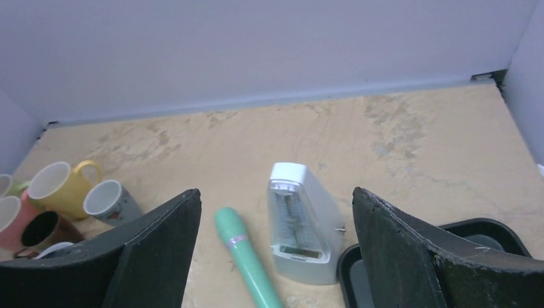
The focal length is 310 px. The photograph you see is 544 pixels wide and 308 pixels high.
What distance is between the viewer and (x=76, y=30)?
25.83 inches

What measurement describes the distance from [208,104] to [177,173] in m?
0.20

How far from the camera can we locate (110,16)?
62.2 centimetres

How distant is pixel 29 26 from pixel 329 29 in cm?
62.6

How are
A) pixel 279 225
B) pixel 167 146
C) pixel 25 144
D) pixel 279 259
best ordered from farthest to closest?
pixel 25 144 → pixel 167 146 → pixel 279 259 → pixel 279 225

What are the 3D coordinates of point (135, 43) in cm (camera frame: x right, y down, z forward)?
(-28.9, -23.4, 66.4)

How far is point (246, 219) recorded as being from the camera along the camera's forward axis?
0.54m

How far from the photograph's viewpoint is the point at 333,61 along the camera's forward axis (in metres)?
0.64

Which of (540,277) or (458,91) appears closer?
(540,277)

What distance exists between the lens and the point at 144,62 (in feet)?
2.30

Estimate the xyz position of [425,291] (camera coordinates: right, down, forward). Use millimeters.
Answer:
(38, 34, 75)

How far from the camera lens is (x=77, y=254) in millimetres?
73

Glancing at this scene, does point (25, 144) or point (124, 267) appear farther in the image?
point (25, 144)

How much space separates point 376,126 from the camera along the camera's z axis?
0.60 m

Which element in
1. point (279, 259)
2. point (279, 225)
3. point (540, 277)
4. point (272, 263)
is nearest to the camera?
point (540, 277)

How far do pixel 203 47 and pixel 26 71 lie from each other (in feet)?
1.54

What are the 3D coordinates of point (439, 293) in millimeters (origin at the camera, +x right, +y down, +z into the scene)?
(39, 32, 71)

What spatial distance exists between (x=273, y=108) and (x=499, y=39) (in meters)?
0.45

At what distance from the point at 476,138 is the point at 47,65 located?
3.051ft

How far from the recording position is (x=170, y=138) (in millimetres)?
722

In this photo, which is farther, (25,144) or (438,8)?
(25,144)

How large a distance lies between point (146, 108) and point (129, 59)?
151 millimetres

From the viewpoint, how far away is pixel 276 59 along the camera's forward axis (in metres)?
0.66
